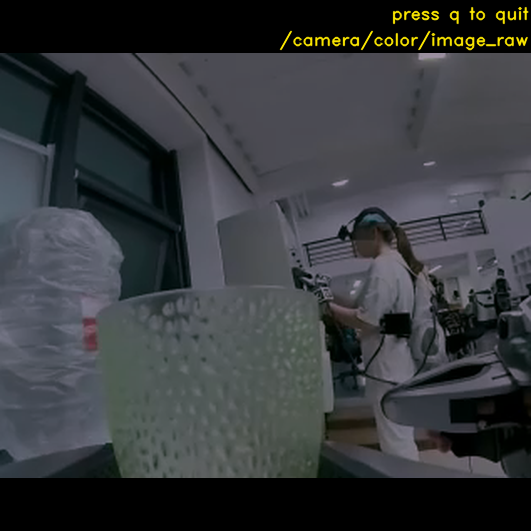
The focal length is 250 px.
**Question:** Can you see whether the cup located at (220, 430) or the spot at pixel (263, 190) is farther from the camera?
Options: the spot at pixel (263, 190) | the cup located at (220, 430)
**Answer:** the spot at pixel (263, 190)

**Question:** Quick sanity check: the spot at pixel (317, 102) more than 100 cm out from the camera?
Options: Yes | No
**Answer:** Yes

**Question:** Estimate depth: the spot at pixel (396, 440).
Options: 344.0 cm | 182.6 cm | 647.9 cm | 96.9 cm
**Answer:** 96.9 cm

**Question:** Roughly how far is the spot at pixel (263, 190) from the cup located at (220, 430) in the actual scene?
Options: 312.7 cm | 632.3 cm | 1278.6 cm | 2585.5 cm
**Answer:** 312.7 cm

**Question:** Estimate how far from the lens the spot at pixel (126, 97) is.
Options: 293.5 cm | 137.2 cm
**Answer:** 137.2 cm

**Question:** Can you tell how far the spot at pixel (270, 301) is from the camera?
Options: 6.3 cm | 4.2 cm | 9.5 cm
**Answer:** 6.3 cm

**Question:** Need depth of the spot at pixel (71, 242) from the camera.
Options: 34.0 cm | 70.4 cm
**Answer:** 34.0 cm

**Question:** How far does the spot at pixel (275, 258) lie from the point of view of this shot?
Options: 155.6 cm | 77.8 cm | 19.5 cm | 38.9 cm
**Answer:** 155.6 cm

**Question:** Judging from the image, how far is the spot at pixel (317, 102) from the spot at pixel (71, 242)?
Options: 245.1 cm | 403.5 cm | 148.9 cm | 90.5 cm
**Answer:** 245.1 cm

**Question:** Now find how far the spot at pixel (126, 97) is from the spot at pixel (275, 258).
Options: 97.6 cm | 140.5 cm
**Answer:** 140.5 cm

